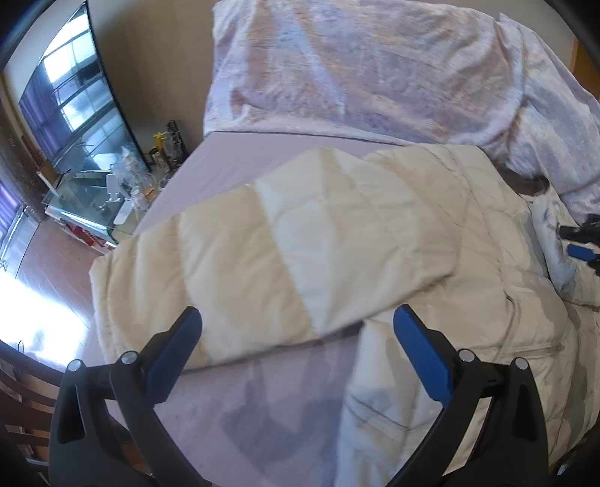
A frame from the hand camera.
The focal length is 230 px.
Where along the depth axis is the lavender bed at x=233, y=161, counting from the camera? Roughly is fine.
Answer:
30 cm.
Who's farther from the camera here, the spot at x=402, y=410 or the rumpled quilt at x=356, y=67?
Answer:
The rumpled quilt at x=356, y=67.
The spot at x=325, y=298 is less than 7 cm from camera, true? Reply YES or NO.
Answer:
NO.
Distance of the rumpled quilt at x=356, y=67 relative to the spot at x=325, y=298? Roughly is fine.
Answer:
34 cm.
From where this photo was taken, how far away is the spot at x=118, y=299? Roughly is fine.
Answer:
17 cm.
Range to the spot at x=473, y=168? Roughly is fine.
Answer:
26 cm.
Range to the spot at x=163, y=106? Roughly is fine.
Answer:
62 cm.
i need the depth for the spot at x=457, y=162
Roughly is fine.
Answer:
27 cm.
